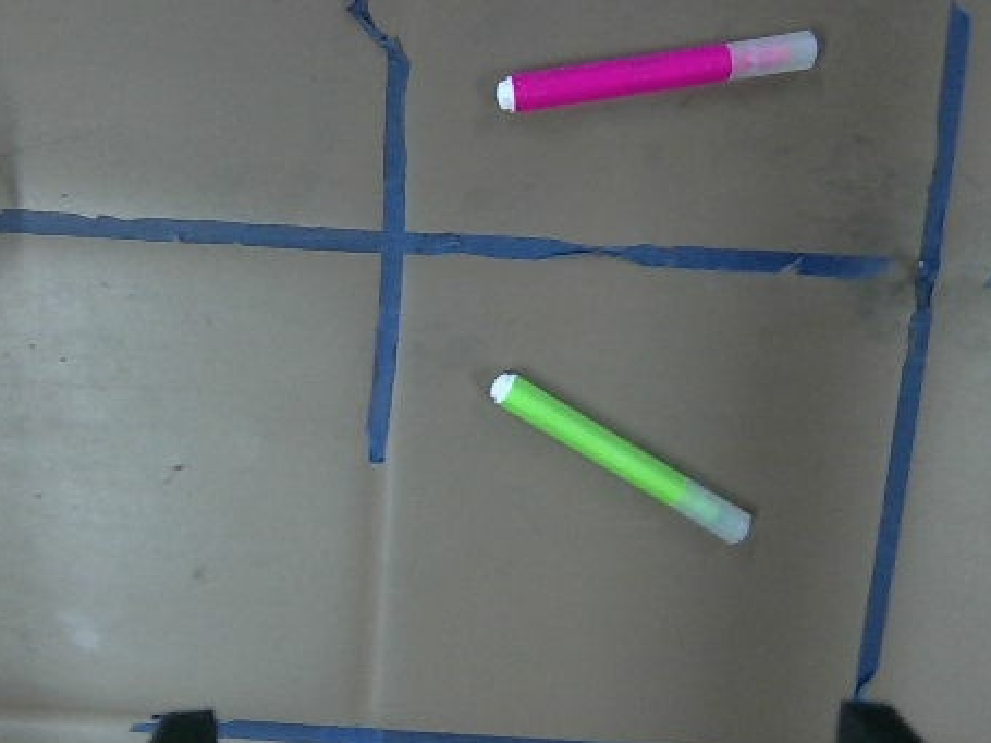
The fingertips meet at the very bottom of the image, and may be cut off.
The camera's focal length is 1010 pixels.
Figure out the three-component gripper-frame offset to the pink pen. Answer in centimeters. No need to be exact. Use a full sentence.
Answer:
Expressed in the hand's own frame, the displacement to the pink pen is 7 centimetres right, 16 centimetres up and 28 centimetres forward.
